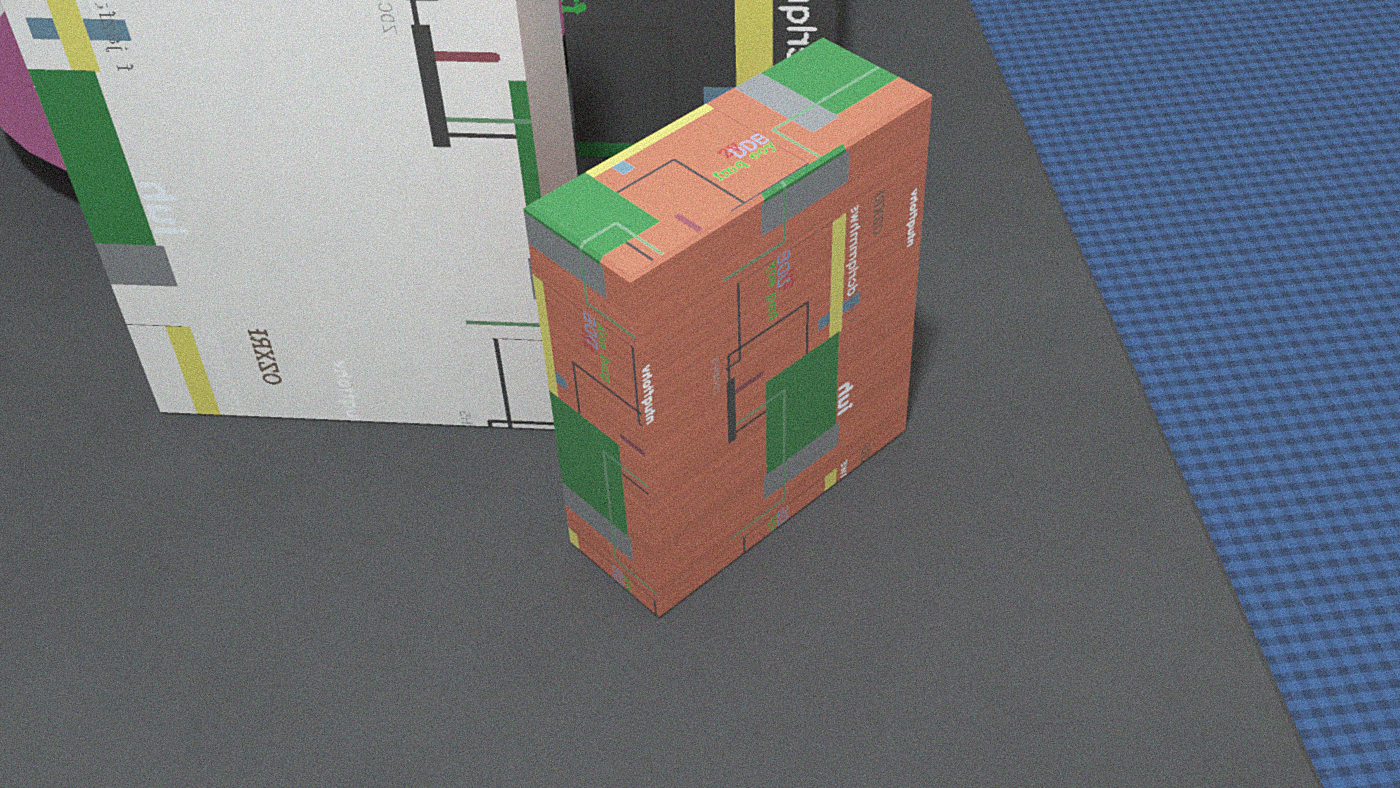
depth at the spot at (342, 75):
30 centimeters
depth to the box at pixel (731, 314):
28 centimeters
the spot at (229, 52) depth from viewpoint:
30 centimeters
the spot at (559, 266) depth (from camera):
27 centimeters
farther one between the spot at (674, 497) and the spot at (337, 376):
The spot at (337, 376)
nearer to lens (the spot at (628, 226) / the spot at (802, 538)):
The spot at (628, 226)
